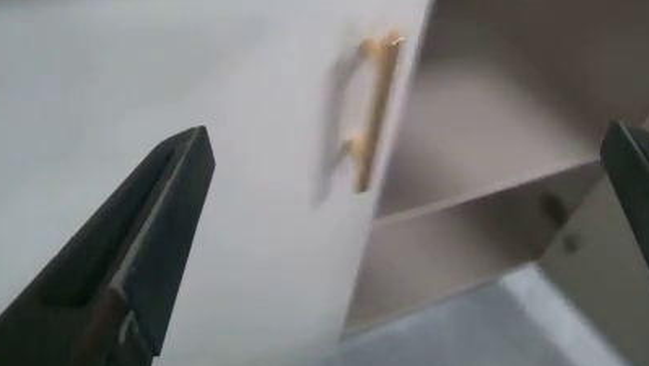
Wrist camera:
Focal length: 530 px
What's the camera depth reading for point (578,186)? -> 73cm
Tell me which of point (200,160) and point (165,121) sits nearer to the lens. -> point (200,160)
Say which is more distant from the camera: point (571,293) or point (192,158). -> point (571,293)
